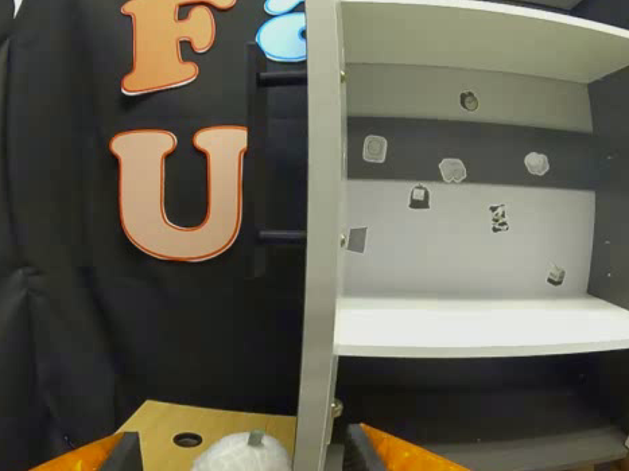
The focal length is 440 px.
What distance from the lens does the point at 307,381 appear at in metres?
0.23

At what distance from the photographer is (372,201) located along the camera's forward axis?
828 mm

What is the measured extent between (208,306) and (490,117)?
79.3 centimetres

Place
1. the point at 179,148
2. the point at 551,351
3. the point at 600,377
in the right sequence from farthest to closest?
the point at 179,148
the point at 600,377
the point at 551,351

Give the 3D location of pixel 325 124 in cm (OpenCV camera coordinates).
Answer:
(0.7, -6.3, 21.1)

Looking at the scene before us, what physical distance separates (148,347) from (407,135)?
840 millimetres

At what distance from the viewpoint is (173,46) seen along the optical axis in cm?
95.3

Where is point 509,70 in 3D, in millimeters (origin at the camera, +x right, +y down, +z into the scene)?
(418, -381, 771)

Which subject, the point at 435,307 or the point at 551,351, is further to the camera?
the point at 435,307

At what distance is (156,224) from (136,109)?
0.34m

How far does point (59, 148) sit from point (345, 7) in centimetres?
84.4

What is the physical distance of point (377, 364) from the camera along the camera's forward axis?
0.82 meters

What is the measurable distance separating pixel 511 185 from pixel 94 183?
0.96m

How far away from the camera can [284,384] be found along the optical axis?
99.7cm

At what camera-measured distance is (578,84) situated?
2.541ft

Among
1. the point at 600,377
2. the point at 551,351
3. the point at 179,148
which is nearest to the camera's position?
the point at 551,351

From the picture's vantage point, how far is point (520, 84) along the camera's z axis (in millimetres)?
787

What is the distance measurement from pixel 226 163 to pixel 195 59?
31.8 cm

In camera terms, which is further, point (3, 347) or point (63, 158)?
point (63, 158)

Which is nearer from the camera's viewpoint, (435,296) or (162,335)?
(435,296)

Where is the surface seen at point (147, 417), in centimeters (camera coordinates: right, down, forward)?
(-36.6, 47.7, 84.7)

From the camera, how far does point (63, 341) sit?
0.95m

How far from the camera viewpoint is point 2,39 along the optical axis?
35.21 inches
